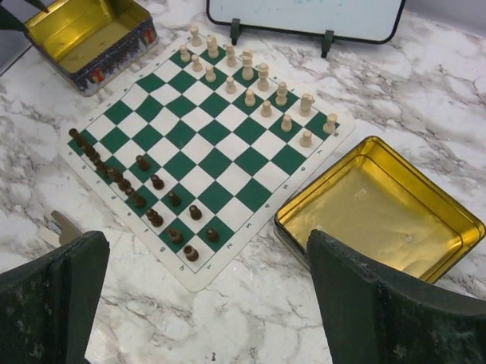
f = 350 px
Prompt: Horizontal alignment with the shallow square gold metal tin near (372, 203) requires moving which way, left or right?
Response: Right.

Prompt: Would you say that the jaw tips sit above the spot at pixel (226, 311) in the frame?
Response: Yes.

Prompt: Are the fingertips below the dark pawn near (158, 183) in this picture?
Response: Yes.

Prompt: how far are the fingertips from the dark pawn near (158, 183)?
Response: 35.2 centimeters.

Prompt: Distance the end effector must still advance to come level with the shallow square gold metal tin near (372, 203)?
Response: 19.9 centimeters.

